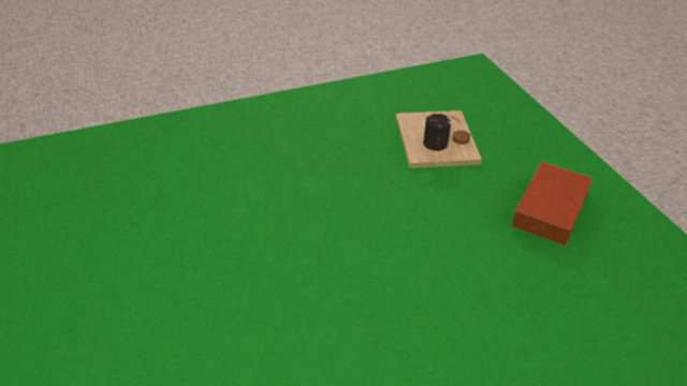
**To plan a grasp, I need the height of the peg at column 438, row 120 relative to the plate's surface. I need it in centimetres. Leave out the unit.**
5.1

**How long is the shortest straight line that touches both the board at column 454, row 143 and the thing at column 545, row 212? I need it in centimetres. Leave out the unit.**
9.8

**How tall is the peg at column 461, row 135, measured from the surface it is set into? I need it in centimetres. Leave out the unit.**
1.0

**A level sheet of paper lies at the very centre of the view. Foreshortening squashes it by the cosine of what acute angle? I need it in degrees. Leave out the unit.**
49

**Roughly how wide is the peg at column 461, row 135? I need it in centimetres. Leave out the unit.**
3.2

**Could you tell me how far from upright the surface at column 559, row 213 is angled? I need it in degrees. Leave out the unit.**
90

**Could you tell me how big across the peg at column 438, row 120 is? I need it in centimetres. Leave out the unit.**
4.6

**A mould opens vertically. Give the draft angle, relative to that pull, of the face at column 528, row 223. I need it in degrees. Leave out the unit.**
0

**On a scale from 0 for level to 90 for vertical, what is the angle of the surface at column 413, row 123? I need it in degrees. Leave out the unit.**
0

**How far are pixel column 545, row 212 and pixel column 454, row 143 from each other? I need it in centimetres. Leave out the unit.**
24.0

